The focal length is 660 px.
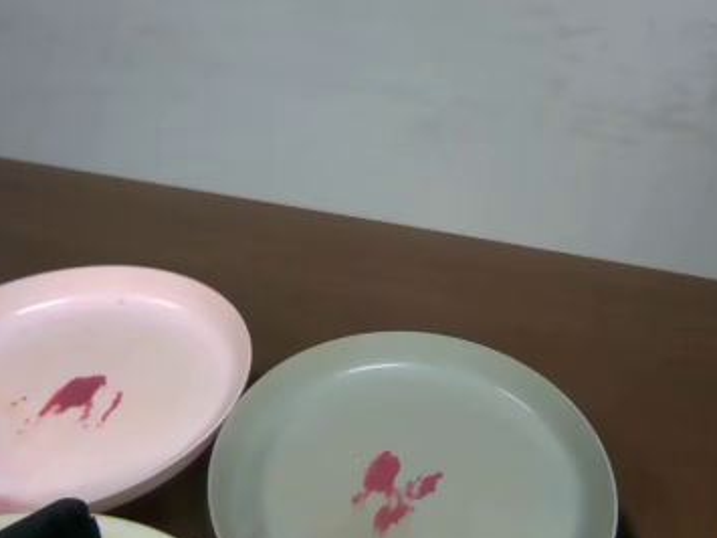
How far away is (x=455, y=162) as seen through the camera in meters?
0.600

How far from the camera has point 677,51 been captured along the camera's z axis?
51.8cm

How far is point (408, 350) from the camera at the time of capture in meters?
0.375

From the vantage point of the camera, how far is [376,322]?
47.7cm

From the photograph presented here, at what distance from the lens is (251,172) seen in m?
0.652

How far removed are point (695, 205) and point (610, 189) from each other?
0.252ft

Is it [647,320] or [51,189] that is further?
[51,189]

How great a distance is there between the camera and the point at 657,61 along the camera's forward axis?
0.526 metres

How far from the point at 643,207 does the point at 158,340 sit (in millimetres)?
431

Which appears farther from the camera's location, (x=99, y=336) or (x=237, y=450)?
(x=99, y=336)

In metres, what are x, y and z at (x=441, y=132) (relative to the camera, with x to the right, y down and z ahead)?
(0.075, -0.122, 0.591)

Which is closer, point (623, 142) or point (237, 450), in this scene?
point (237, 450)

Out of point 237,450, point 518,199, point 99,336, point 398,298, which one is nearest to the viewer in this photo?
point 237,450

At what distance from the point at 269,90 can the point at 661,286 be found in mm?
397

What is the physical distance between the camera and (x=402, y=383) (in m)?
0.366

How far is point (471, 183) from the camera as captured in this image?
1.988 feet

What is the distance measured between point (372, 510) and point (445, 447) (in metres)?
0.053

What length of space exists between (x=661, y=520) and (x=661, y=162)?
0.344 m

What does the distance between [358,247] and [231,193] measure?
0.157 metres

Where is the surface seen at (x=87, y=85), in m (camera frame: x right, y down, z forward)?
(-0.256, -0.173, 0.649)

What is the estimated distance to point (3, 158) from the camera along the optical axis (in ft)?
2.322

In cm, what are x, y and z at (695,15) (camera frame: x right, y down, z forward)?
(26.7, -20.1, 50.5)

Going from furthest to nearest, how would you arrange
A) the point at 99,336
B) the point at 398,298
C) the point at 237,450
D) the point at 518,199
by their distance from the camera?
the point at 518,199
the point at 398,298
the point at 99,336
the point at 237,450
